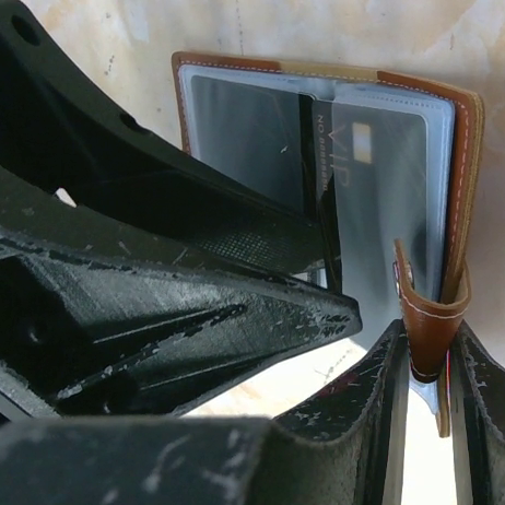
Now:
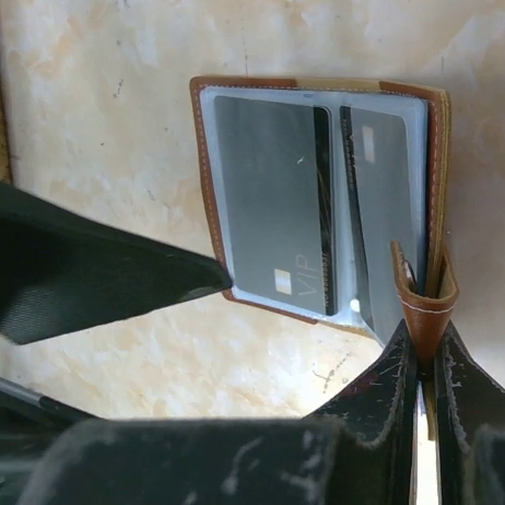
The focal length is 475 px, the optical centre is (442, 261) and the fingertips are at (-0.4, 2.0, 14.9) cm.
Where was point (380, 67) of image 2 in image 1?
[384, 45]
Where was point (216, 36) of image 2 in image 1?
[210, 9]
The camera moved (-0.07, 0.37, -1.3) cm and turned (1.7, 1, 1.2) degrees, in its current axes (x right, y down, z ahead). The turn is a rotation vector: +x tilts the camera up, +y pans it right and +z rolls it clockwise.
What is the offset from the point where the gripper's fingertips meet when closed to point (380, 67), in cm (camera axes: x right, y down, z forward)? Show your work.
Match in image 1: (384, 45)
Lens distortion: small
Without the rotation = (384, 45) rotated by (-1.7, -1, -1.2) degrees = (372, 63)
Shift in x = 372 - 380 = -8 px, too small to triangulate
Depth by eye ≈ 16.3 cm
Right of the camera = (x - centre x) * depth / focal length = (380 - 442) * 16.3 / 475 = -2.1 cm
Down from the camera = (y - centre y) * depth / focal length = (67 - 261) * 16.3 / 475 = -6.7 cm
From the fingertips = (right, down, depth) - fingertips = (-2.1, -6.7, 16.3) - (-0.4, 2.0, 14.9) = (-1.7, -8.7, 1.4) cm
Between the fingers? no
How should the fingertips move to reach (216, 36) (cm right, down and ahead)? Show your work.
Match in image 1: (210, 9)
Lens distortion: small
Without the rotation = (210, 9) rotated by (-1.7, -1, -1.2) degrees = (198, 30)
Shift in x = 198 - 216 = -18 px
Pixels from centre = 198 - 442 = -244 px
Depth = (focal length * move right - pixels from centre * move ahead) / shift = (475 * (-0.07) - (-244) * (-1.3)) / (-18) = (-33.25 - 317.2) / (-18) = -350.45 / (-18) = 19.5 cm
Right of the camera = (x - centre x) * depth / focal length = (216 - 442) * 19.5 / 475 = -9.3 cm
Down from the camera = (y - centre y) * depth / focal length = (36 - 261) * 19.5 / 475 = -9.2 cm
From the fingertips = (right, down, depth) - fingertips = (-9.3, -9.2, 19.5) - (-0.4, 2.0, 14.9) = (-8.9, -11.2, 4.6) cm
Between the fingers? no
